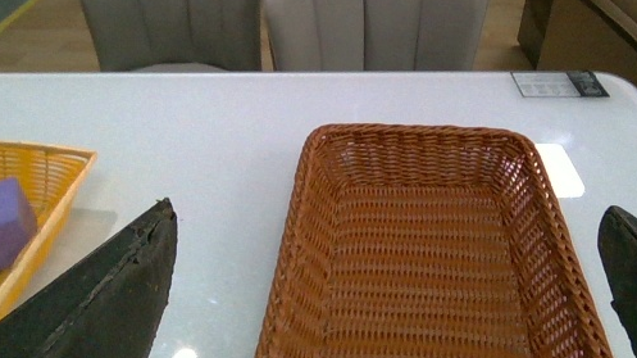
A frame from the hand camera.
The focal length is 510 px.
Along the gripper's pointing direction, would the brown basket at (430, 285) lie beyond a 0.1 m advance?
Yep
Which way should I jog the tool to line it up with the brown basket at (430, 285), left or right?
Right
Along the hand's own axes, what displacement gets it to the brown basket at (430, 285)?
0.070 m to the right, 0.320 m down and 0.257 m forward
